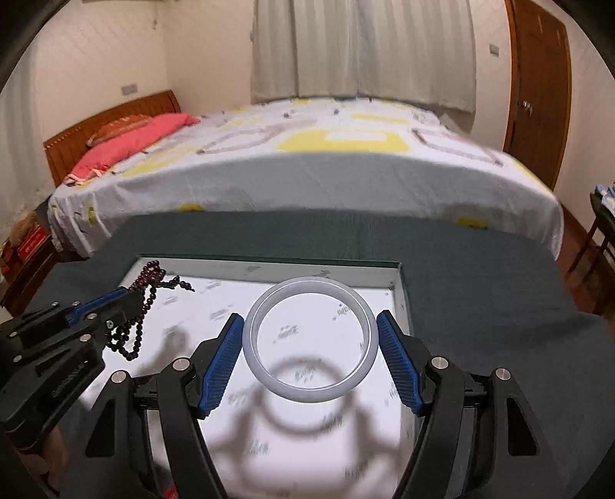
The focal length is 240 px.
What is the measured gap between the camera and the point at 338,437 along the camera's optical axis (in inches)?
5.18

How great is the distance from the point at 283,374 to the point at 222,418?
64 mm

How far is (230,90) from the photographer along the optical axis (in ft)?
4.806

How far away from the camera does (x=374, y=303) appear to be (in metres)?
0.217

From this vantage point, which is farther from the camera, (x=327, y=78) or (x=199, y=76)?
(x=199, y=76)

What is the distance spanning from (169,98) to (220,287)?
7.278 feet

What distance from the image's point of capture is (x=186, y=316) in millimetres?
220

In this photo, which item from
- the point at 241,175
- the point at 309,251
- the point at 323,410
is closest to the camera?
the point at 323,410

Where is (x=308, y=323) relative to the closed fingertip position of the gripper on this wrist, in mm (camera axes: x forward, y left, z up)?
(78, 3, -23)

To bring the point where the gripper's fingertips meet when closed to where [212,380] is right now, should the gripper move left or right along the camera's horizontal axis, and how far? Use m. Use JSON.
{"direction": "left", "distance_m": 0.036}

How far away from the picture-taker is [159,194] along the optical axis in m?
0.469

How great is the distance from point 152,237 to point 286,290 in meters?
0.390

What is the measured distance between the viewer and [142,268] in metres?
0.261

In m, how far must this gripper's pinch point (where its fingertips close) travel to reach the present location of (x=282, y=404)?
0.083

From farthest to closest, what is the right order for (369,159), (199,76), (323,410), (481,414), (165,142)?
(199,76) > (165,142) > (369,159) > (323,410) > (481,414)

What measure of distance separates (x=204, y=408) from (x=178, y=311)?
19.9cm

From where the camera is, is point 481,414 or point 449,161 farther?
point 449,161

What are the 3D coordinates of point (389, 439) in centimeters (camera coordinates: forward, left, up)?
(12.4, -5.6, -13.0)

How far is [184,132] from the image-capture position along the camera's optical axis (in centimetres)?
100.2

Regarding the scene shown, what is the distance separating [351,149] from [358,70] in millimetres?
1387

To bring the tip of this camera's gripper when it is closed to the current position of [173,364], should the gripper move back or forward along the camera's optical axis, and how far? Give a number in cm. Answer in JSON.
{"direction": "back", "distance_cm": 5.9}

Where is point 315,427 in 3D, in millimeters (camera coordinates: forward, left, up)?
(139, -3, -123)

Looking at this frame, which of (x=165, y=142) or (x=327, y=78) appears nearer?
(x=165, y=142)

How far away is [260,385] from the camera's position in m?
0.166

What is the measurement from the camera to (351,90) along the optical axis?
50.68 inches

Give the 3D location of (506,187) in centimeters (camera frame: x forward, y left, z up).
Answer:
(29.9, -34.9, 12.5)

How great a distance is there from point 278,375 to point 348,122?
2.188ft
